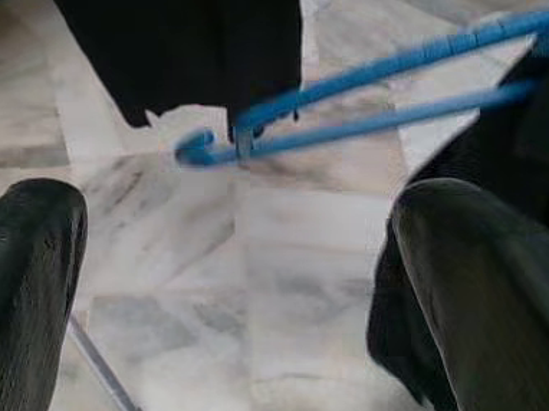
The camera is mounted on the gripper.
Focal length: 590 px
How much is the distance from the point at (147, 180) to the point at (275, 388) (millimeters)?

470 millimeters

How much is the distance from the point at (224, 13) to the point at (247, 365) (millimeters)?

525 millimeters

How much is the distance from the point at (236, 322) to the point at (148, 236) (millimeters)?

235 millimeters

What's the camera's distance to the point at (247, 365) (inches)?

35 inches

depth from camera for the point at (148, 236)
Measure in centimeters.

104 centimeters

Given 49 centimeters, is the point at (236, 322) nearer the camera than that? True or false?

false

